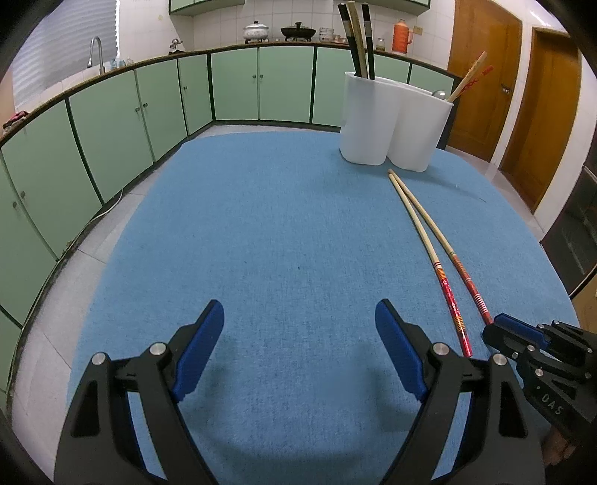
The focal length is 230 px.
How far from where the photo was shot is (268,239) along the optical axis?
7.59 inches

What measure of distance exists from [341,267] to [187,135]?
6.130ft

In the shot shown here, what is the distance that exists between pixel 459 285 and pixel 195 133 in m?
2.06

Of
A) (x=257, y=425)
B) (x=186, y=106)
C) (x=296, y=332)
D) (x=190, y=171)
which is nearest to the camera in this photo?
(x=257, y=425)

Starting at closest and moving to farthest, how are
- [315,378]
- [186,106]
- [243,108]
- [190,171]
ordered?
[315,378], [190,171], [186,106], [243,108]

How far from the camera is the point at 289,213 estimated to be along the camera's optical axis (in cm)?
21.8

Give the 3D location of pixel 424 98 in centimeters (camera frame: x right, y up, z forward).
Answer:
(15.4, 18.1, 21.0)

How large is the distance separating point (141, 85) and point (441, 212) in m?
1.59

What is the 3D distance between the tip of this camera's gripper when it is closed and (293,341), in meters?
0.03

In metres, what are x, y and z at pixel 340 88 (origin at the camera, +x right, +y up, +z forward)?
(0.318, 1.218, 1.469)

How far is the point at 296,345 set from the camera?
133 mm

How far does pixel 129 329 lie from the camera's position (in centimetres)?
12.6

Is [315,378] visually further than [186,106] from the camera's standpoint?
No

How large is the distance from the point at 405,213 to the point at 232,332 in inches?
7.95

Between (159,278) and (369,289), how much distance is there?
166mm

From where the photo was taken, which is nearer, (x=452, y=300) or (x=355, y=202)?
(x=452, y=300)

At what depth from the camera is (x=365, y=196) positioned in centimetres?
24.4

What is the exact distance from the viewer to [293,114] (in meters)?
1.71

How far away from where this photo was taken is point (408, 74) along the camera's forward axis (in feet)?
4.03

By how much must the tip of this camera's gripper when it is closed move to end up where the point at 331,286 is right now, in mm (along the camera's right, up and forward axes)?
(23, 4, 33)

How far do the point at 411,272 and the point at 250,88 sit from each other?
201.8cm

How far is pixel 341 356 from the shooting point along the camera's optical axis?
0.13m

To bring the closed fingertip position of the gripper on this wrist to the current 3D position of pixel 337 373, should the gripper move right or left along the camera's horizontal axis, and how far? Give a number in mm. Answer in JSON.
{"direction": "right", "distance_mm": 23}

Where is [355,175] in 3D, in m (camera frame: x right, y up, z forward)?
(0.069, 0.087, 0.275)

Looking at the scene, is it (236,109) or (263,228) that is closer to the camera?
(263,228)

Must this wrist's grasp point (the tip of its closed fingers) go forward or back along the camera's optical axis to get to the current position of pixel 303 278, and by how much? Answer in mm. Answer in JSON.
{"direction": "forward", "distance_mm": 37}

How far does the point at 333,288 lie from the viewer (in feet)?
0.53
